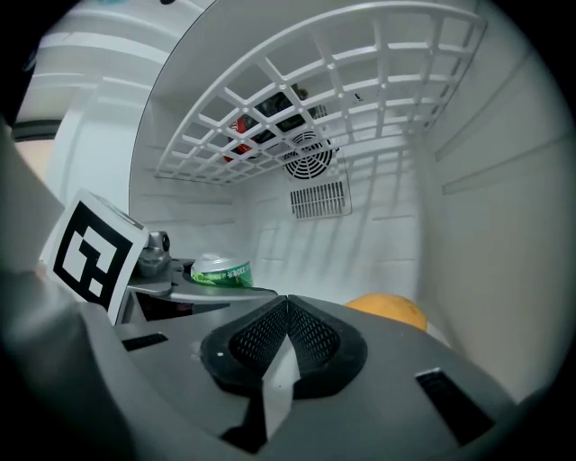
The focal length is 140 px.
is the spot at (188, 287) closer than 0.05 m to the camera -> No.
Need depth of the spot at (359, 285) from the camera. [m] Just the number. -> 0.19
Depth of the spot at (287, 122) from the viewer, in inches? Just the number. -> 5
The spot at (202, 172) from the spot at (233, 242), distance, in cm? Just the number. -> 15
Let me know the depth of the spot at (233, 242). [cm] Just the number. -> 28
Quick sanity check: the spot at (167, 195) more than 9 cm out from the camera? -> Yes.
